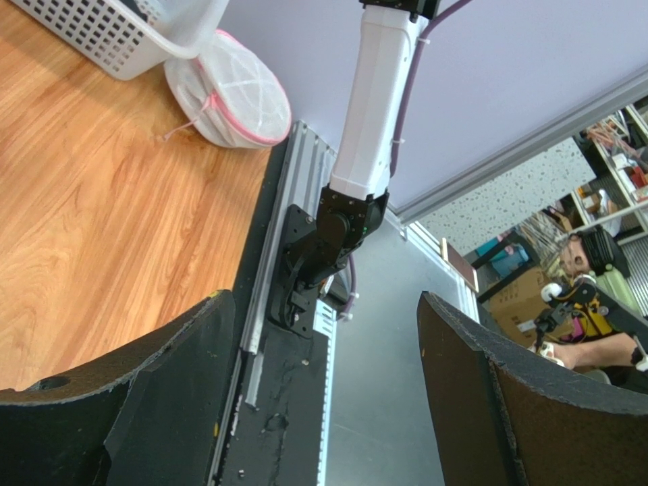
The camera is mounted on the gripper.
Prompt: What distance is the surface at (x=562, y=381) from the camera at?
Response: 77 mm

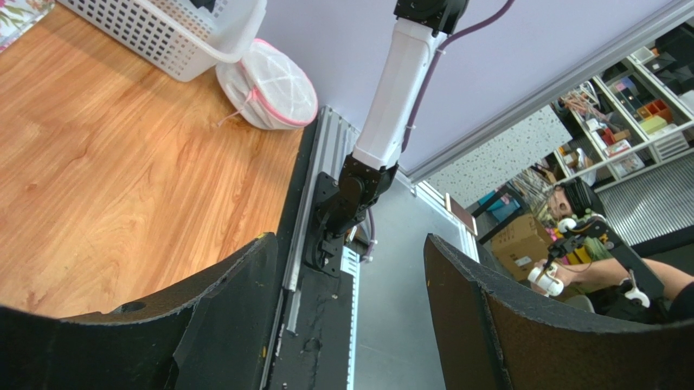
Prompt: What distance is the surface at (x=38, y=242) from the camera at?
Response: 317 mm

